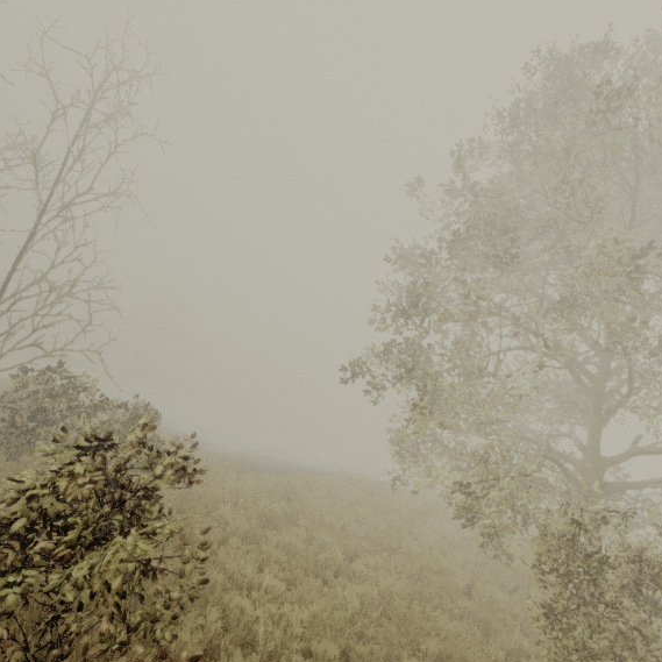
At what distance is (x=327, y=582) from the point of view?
7868 millimetres

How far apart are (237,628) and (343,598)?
2.34 m

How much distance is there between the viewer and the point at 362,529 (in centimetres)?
1042

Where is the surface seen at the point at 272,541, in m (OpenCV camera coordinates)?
(-1.35, 4.81, 8.43)

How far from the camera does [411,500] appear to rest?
1634cm

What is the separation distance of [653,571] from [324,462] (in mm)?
19375

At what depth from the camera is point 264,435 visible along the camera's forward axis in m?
30.5

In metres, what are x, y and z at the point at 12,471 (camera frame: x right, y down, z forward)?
(-7.71, 3.41, 8.64)

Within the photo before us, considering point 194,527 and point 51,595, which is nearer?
point 51,595

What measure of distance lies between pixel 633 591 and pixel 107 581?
638 cm

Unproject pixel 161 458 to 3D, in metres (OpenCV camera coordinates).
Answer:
(-2.04, 1.54, 4.37)

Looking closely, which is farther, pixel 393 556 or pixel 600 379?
pixel 600 379

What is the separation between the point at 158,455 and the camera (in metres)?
4.47

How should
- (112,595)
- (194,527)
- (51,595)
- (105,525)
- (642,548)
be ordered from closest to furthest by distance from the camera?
(112,595)
(105,525)
(51,595)
(642,548)
(194,527)

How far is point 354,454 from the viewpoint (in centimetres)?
3312

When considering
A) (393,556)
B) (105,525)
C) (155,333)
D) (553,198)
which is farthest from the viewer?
(155,333)

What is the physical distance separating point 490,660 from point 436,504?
10.4 meters

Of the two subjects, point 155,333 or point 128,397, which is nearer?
point 128,397

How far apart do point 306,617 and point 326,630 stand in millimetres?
675

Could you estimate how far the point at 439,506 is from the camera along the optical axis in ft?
51.7

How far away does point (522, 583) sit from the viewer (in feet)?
32.9

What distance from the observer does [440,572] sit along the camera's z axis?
9.19 meters
